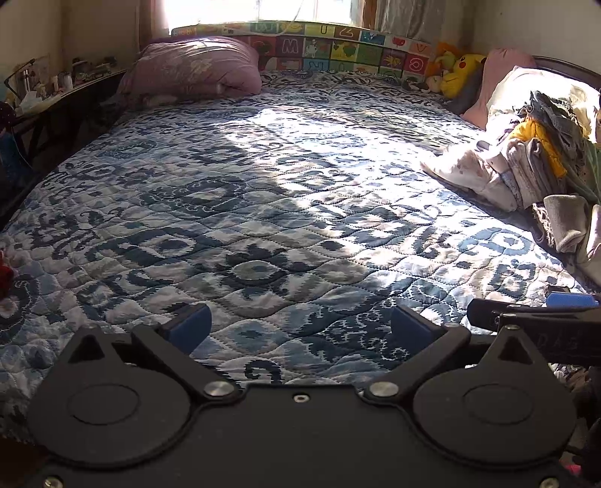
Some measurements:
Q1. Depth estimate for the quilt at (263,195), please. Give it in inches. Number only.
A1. 19.5

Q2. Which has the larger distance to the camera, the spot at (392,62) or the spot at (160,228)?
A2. spot at (392,62)

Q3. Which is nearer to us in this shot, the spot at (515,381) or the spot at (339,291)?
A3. spot at (515,381)

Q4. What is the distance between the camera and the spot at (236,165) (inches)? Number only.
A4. 23.3

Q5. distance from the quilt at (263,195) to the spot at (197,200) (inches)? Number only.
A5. 4.8

